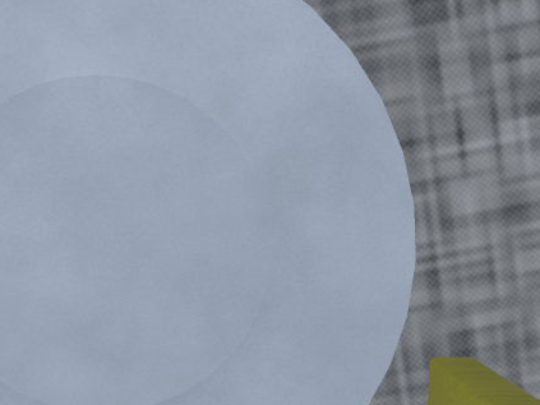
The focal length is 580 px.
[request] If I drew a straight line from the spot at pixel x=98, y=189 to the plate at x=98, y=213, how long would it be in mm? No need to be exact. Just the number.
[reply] 8
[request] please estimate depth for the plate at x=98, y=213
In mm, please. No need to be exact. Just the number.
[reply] 176
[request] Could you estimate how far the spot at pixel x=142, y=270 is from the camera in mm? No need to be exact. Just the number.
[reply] 181
